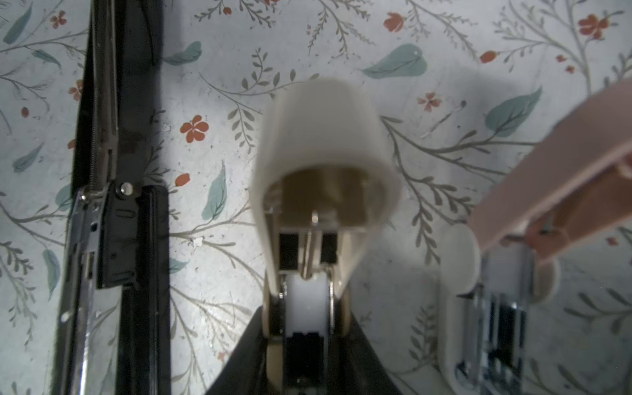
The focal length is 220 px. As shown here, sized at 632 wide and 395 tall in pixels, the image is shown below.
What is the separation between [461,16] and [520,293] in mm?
132

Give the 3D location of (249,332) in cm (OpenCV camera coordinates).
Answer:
(-1.9, 4.6, 7.7)

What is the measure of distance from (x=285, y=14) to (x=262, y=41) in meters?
0.022

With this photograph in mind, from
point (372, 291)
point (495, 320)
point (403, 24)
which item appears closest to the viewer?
point (495, 320)

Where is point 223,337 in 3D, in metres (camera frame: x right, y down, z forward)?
(-0.040, 0.068, 0.111)

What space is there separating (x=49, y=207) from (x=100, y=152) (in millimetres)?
73

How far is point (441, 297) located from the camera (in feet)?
0.329

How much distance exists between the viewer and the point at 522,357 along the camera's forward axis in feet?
0.259

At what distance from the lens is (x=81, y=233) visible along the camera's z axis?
0.322 ft

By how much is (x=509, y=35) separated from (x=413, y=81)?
0.177 feet

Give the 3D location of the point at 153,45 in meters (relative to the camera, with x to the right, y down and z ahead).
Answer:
(-0.095, -0.087, 0.140)

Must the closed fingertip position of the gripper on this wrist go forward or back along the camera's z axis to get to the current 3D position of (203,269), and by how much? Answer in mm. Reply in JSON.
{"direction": "forward", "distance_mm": 24}

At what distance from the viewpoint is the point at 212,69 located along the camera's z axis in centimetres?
13.8

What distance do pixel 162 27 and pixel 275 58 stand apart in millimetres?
85

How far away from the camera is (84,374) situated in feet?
0.286

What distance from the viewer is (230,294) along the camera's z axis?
114mm

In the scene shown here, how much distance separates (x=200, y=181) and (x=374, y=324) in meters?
0.114

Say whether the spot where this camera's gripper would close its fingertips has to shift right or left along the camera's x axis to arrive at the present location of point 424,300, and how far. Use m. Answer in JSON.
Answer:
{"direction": "right", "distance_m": 0.056}

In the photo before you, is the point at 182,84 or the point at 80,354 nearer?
the point at 80,354

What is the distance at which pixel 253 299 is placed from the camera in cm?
11.2

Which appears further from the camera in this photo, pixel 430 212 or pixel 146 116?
pixel 146 116

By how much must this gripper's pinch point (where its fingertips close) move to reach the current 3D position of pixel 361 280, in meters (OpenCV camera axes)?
(0.028, -0.010, 0.012)

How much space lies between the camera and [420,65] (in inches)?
4.74

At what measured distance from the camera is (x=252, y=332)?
0.076 m

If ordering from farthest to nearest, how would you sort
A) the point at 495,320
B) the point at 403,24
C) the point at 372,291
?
the point at 403,24
the point at 372,291
the point at 495,320

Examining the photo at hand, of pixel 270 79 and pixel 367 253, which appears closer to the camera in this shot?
pixel 367 253

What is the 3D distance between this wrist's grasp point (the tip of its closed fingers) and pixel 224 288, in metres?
0.045
